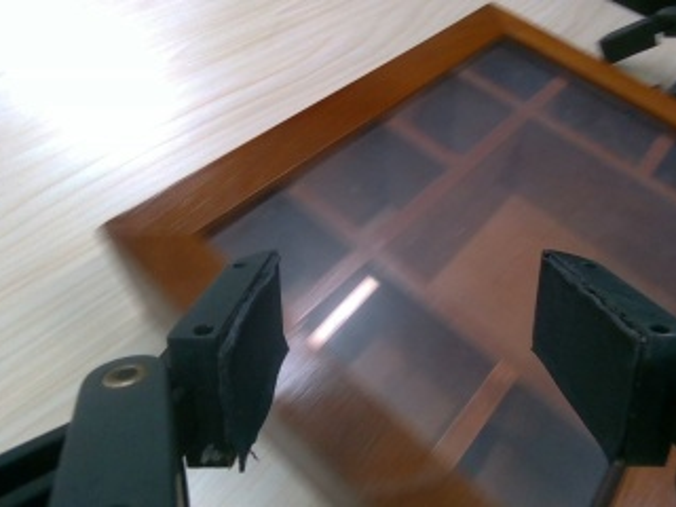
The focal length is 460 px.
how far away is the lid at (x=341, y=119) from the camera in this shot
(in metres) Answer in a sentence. Along the camera's viewing axis, the lid at (x=341, y=119) is 0.218 m out.
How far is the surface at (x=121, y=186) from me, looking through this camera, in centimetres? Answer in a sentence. Seen from the camera, the surface at (x=121, y=186) lies at a depth of 25.1 cm.
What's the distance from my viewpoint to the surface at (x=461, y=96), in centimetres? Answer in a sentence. Measured from the camera, the surface at (x=461, y=96) is 24.4 cm away.
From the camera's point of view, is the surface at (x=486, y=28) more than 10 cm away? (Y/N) Y.
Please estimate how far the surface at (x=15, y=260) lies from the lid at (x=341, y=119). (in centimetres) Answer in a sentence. Measured point to point, the surface at (x=15, y=260) and the lid at (x=341, y=119) are 16.6 cm apart.
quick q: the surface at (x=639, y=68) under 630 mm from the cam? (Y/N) Y.
